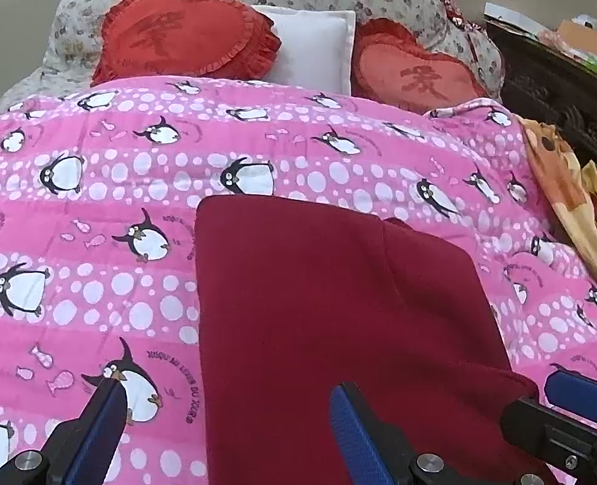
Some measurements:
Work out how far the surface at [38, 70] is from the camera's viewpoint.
It's roughly 33.6 inches from the lens.
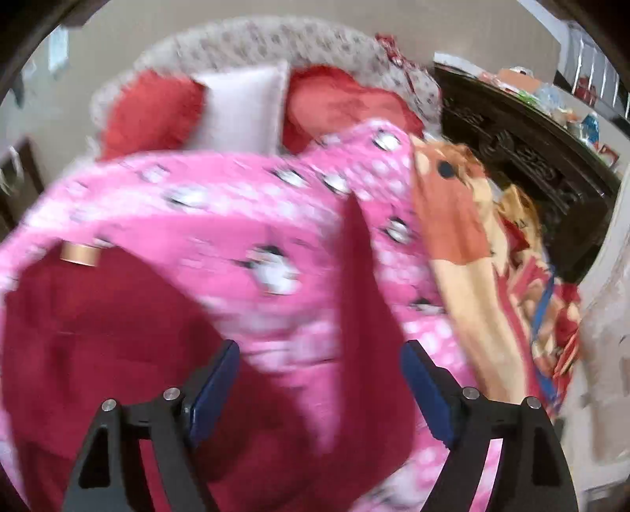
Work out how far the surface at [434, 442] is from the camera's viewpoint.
It's roughly 6.3 inches from the lens.
